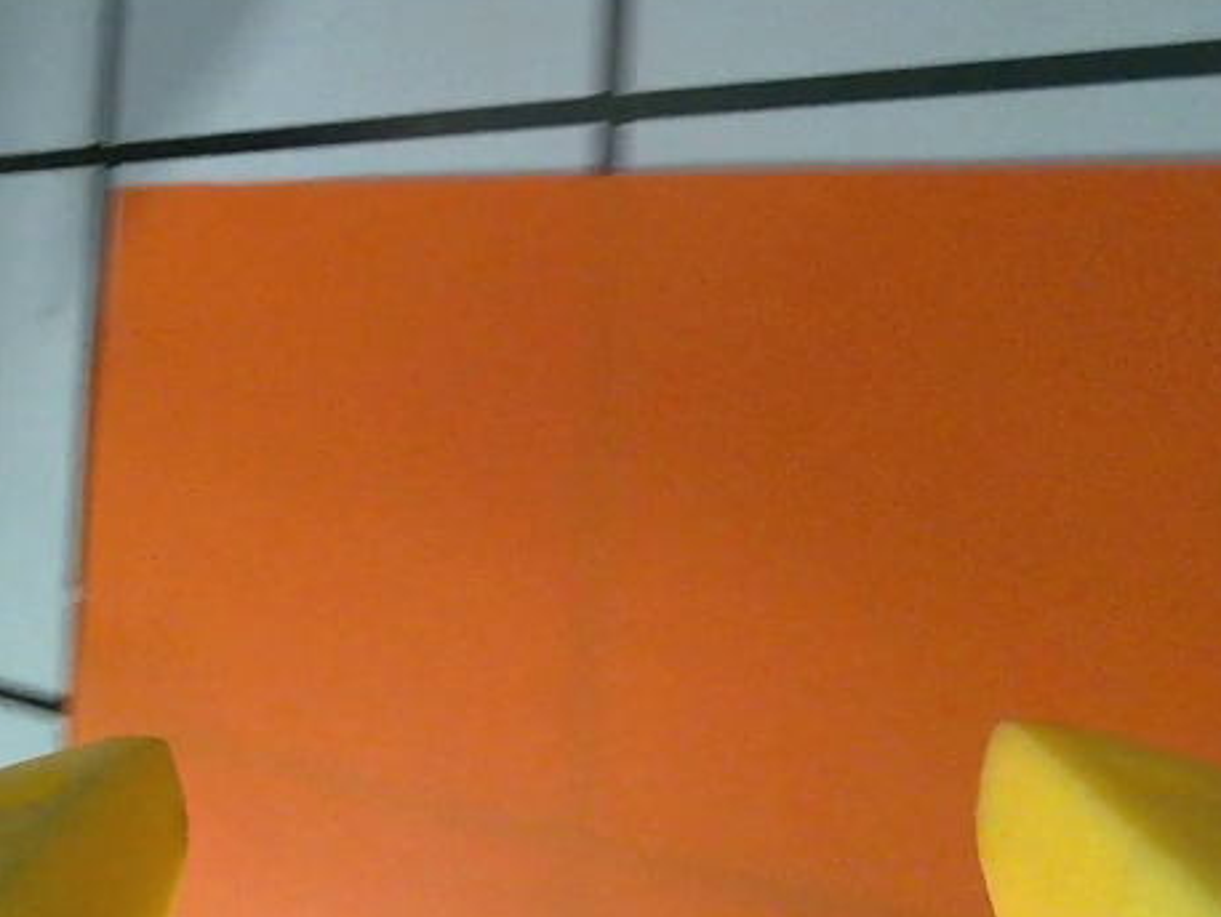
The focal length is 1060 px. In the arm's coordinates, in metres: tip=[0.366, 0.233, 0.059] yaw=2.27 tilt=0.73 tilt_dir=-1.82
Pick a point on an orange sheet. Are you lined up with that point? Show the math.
Orange sheet: at (590, 550)
Going straight down, the gripper lands at: (739, 703)
Gap right in the picture ≈ -0.019 m
Gap up in the picture ≈ 0.020 m
Picture right, in the arm's axes = (cos(yaw), sin(yaw)) = (cos(2.27), sin(2.27)) = (-0.644, 0.765)
Picture up, in the arm's axes = (-sin(yaw), cos(yaw)) = (-0.765, -0.644)
Move = gap right × picture right + gap up × picture up = -0.019 × (-0.644, 0.765) + 0.020 × (-0.765, -0.644) = (-0.003, -0.027) m
Target = tip + move = (0.366, 0.233) + (-0.003, -0.027) = (0.363, 0.206) m
Length of the move = √((-0.003)² + (-0.027)²) = 0.027 m
Lined up (within 0.02 m)? 0.027 ≥ 0.02, so no
